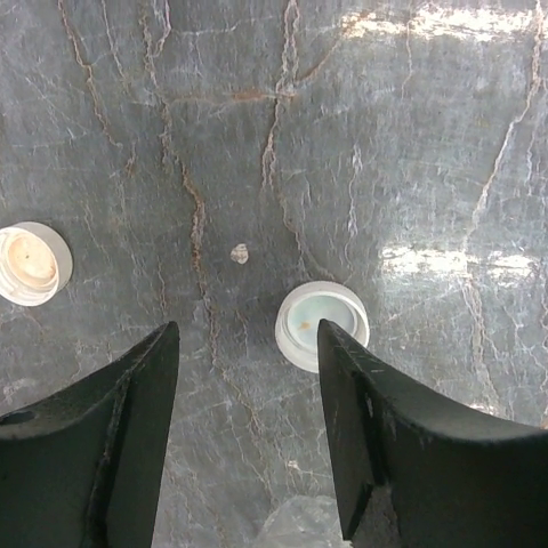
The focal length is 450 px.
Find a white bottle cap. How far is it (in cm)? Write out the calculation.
Pixel: (26, 257)
Edges: (9, 226), (46, 300)
Apparent size = √((46 - 9)² + (300 - 226)²) = 83 px
Real size ≈ 3.0 cm
Depth = focal length · real size / apparent size = 450 · 3.0 / 83 = 16.3 cm
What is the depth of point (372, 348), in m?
0.168
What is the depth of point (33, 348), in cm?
19.0
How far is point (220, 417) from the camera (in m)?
0.189
